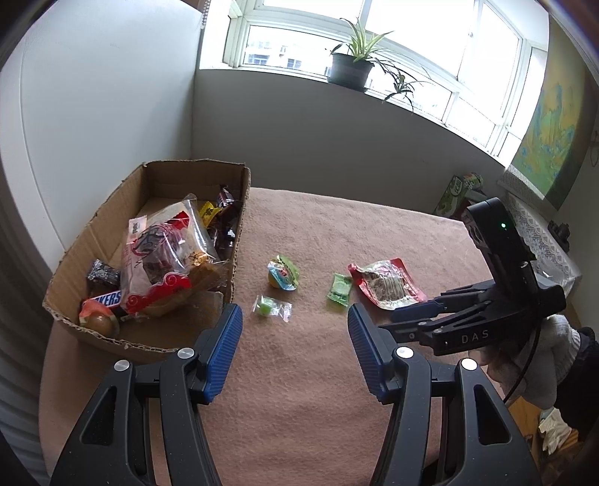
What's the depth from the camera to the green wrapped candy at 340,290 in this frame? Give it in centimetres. 24.8
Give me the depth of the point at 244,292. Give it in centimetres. 22.7
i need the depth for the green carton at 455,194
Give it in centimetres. 84.5
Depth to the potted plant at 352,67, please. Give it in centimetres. 54.4
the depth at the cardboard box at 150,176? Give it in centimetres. 28.1
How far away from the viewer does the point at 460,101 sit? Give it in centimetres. 119.5
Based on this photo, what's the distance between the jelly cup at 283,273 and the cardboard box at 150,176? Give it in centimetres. 24.7
